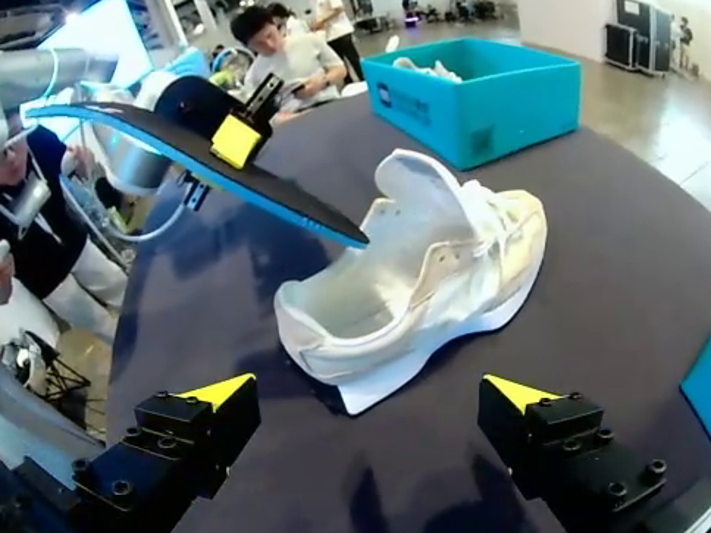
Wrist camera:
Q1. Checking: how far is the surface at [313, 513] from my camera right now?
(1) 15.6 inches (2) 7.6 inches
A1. (2)

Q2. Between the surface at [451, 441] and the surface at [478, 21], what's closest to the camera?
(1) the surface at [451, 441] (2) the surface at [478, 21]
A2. (1)

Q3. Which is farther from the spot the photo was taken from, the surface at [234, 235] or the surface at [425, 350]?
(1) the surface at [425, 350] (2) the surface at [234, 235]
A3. (2)

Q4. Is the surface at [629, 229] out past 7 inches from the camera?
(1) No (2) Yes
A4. (2)

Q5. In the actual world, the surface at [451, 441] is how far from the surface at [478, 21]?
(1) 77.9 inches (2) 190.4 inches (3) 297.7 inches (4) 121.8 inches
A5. (3)

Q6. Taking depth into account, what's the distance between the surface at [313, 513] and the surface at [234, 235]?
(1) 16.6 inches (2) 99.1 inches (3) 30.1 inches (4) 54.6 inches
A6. (1)

